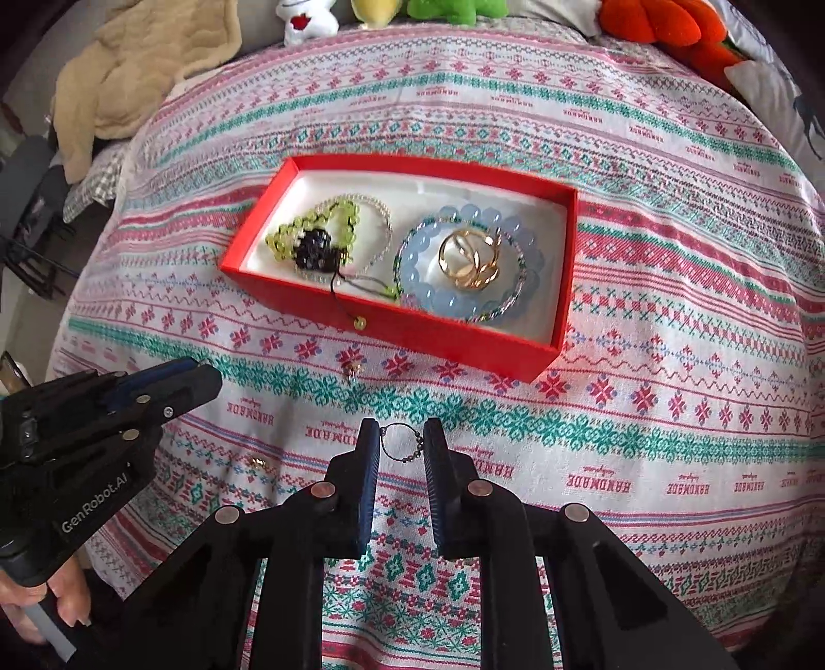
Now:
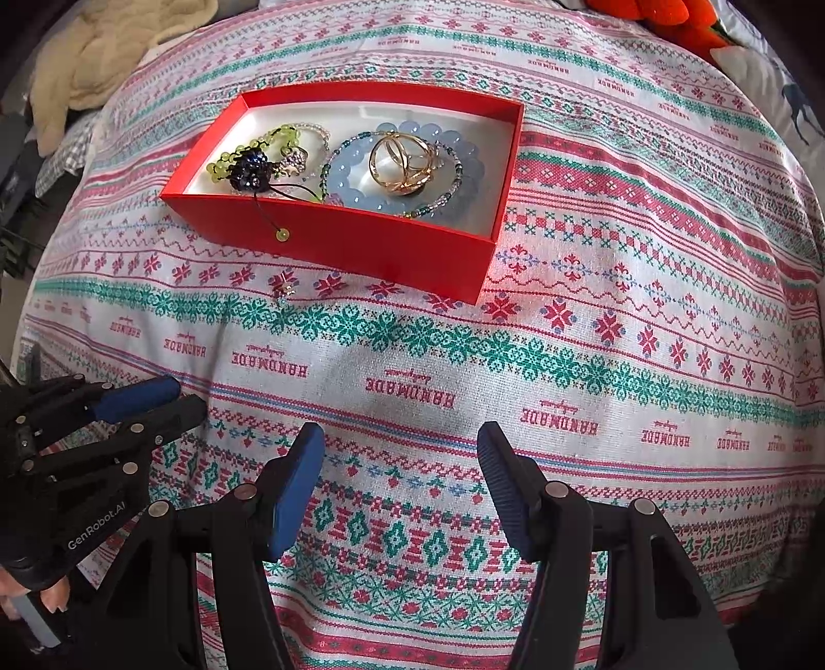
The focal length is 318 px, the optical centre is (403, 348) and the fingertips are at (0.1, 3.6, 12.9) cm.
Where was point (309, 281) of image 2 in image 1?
[377, 360]
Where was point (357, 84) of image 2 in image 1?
[413, 159]
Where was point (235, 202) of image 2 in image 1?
[308, 290]
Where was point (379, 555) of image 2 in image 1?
[444, 599]
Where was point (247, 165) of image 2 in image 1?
[313, 248]
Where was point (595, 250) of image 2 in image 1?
[634, 323]
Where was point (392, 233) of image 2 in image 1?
[469, 337]
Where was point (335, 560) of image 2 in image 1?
[405, 605]
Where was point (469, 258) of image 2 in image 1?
[536, 360]
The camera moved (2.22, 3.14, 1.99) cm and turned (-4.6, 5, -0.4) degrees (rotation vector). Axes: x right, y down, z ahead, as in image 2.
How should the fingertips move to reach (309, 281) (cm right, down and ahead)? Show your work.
Same point in image 1: (377, 360)
Lens distortion: small
With the camera's turn undone = (377, 360) rotated by (4.6, -5, 0.4) degrees = (349, 334)
Disparity in y = 334 - 281 = 53 px
Pixels from centre = 334 - 348 = -14 px
Depth = (focal length · move down - pixels from centre · move ahead) / disparity = (318 · 3.14 - (-14) · 1.99) / 53 = (998.52 - (-27.86)) / 53 = 1026.38 / 53 = 19.4 cm
Right of the camera ≈ -6.0 cm
Down from the camera ≈ -4.3 cm
Offset = (right, down, depth) - fingertips = (-6.0, -4.3, 19.4) - (0.1, 3.6, 12.9) = (-6.1, -7.9, 6.5) cm
Would the fingertips close on that exact spot? no
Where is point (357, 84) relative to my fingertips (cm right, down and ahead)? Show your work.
Same point in image 1: (413, 159)
Lens distortion: too large to triangulate
Depth by eye ≈ 14.6 cm
Right of the camera ≈ -2.9 cm
Down from the camera ≈ -16.5 cm
Offset = (right, down, depth) - fingertips = (-2.9, -16.5, 14.6) - (0.1, 3.6, 12.9) = (-3.0, -20.1, 1.7) cm
Would the fingertips close on that exact spot? no
